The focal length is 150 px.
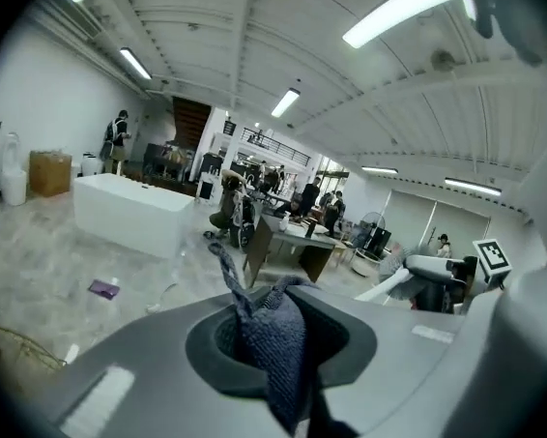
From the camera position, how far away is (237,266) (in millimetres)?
1790

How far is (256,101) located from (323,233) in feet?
11.031

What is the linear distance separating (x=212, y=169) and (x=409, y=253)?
416.5 cm

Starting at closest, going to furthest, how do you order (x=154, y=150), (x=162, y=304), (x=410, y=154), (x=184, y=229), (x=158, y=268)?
(x=162, y=304) → (x=158, y=268) → (x=184, y=229) → (x=410, y=154) → (x=154, y=150)

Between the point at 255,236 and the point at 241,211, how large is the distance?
1.839 ft

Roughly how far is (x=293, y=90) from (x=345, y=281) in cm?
326.5

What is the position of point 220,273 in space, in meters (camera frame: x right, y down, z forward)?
(-0.591, 0.608, 1.542)

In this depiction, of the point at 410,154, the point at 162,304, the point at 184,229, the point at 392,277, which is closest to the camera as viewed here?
the point at 392,277

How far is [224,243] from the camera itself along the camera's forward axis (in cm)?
218.2

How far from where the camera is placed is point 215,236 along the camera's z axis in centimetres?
221.3

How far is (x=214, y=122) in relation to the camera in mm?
3704

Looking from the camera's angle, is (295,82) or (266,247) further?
(295,82)

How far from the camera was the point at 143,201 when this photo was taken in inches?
45.74

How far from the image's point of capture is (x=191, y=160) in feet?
12.351

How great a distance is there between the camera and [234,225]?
2092 mm

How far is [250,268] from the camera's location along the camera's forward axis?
1.480 m

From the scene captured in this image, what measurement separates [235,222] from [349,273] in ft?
7.944

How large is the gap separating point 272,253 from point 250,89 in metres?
3.272

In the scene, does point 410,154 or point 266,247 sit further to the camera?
point 410,154

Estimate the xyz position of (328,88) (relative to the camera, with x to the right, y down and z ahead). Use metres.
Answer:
(0.871, -2.121, 1.774)

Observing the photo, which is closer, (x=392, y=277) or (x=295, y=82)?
(x=392, y=277)

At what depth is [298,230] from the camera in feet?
4.779

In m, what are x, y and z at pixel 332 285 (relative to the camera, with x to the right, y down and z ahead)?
(0.919, 1.051, 2.068)
